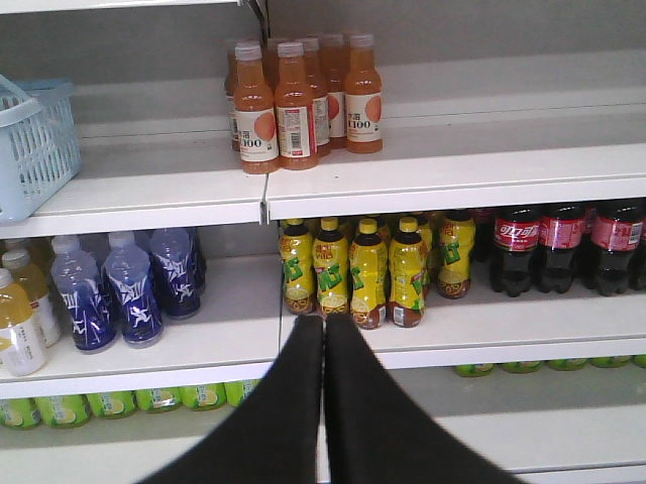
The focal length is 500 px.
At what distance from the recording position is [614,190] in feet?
2.388

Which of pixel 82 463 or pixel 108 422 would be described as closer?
pixel 82 463

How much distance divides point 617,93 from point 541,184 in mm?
452

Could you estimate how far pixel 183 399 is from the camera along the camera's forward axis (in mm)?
1091

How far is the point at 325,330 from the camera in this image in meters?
0.110

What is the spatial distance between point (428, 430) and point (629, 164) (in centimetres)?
84.0

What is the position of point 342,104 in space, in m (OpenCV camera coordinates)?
(0.040, -0.218, 0.891)

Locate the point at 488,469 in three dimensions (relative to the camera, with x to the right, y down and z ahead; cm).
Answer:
(2.0, 2.9, 6.1)

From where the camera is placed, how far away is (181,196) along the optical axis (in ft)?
2.477

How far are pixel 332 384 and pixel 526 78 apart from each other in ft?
3.436

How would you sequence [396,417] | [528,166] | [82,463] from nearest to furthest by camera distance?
[396,417]
[528,166]
[82,463]

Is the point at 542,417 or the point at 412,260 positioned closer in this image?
the point at 412,260

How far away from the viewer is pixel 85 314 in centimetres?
86.6

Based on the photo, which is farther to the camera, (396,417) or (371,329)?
(371,329)

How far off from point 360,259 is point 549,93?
0.536 meters

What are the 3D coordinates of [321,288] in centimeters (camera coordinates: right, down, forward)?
(0.2, 11.4, 91.1)

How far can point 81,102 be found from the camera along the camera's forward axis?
3.268ft

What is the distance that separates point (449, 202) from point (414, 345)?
28.1cm

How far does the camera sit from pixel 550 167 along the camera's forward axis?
776 millimetres

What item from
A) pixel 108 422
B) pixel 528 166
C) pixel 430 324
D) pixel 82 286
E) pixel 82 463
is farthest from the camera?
pixel 108 422

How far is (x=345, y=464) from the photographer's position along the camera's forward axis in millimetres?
67

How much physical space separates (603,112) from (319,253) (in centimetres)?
66.0

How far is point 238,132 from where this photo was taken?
32.18 inches
